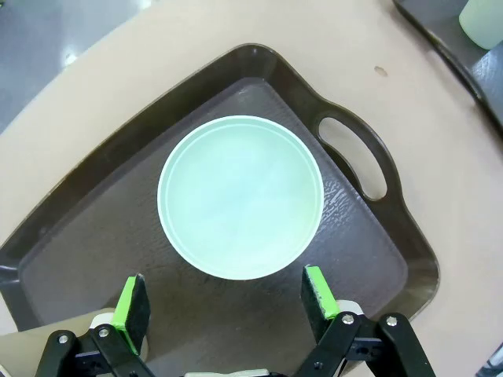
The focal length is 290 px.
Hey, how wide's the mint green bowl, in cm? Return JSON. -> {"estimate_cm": 11.3}
